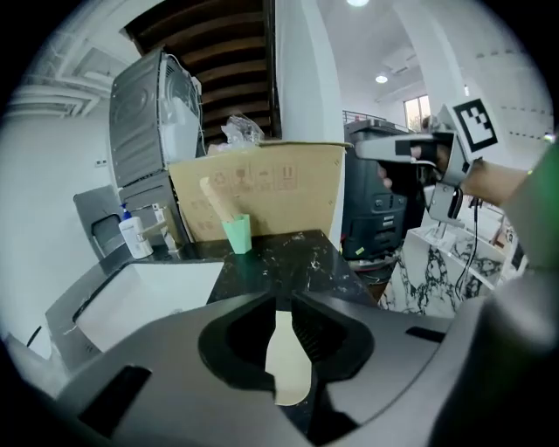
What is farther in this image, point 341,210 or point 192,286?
point 341,210

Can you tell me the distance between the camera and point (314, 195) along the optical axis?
0.38 metres

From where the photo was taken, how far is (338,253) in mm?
309

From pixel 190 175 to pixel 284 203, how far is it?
0.28m

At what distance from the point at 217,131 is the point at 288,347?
2.30 metres

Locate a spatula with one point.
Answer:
(287, 369)

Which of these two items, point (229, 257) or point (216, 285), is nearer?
point (216, 285)

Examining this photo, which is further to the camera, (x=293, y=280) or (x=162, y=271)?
(x=162, y=271)

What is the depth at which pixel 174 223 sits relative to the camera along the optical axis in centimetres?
37.3

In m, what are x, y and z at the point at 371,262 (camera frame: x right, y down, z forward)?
(0.711, 0.298, 0.901)

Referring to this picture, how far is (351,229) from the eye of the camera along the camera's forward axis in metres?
0.82

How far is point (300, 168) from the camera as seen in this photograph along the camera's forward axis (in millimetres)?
335

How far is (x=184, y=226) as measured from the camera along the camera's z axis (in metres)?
0.41

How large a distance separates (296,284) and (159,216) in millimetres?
433

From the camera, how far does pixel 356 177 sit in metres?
0.72

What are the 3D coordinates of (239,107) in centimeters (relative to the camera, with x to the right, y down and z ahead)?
(-53.5, -151.1, 133.1)

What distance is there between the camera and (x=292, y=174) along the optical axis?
34.1 centimetres

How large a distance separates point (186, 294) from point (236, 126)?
0.54 m
